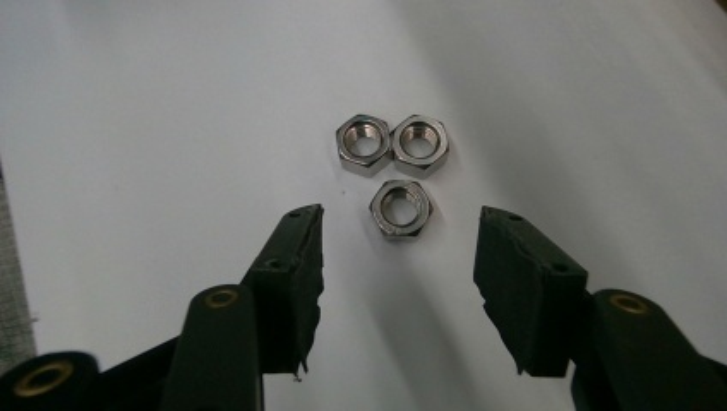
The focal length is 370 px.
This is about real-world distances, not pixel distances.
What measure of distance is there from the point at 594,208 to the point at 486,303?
0.08 meters

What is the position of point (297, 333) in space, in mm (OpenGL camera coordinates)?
(-13, -25, -72)

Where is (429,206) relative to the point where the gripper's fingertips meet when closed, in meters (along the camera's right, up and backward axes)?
(0.016, 0.006, -0.028)

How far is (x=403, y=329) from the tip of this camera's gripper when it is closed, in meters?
0.04

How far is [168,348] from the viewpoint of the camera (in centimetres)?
6.4

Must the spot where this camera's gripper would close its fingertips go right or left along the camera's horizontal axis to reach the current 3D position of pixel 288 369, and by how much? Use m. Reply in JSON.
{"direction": "left", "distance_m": 0.023}

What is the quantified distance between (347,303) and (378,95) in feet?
0.29

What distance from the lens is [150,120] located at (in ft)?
0.55

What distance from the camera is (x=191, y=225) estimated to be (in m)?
0.15

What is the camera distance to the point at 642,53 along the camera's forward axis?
155 millimetres

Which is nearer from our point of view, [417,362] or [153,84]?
[417,362]

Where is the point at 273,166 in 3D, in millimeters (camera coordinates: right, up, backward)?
(-37, 16, -156)

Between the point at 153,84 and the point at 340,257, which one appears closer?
the point at 340,257

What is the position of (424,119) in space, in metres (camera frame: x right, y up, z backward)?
(0.024, 0.034, -0.148)

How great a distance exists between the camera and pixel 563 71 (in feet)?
0.51

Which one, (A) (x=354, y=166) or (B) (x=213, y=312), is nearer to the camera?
(B) (x=213, y=312)

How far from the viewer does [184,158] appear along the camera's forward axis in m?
0.16

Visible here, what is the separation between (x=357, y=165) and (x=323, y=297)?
5.2cm

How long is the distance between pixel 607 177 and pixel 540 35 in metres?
0.07

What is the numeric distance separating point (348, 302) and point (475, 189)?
65 mm

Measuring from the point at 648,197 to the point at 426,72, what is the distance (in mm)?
100

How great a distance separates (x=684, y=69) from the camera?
15.2 cm

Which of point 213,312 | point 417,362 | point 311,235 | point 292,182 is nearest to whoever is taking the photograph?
point 213,312

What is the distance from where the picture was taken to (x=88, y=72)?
178mm

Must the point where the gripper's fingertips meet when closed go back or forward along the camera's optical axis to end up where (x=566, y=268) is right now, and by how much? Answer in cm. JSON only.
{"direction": "back", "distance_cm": 4.3}

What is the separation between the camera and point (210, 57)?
174mm

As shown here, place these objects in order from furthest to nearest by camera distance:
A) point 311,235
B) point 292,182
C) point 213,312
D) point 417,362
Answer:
point 292,182, point 417,362, point 311,235, point 213,312
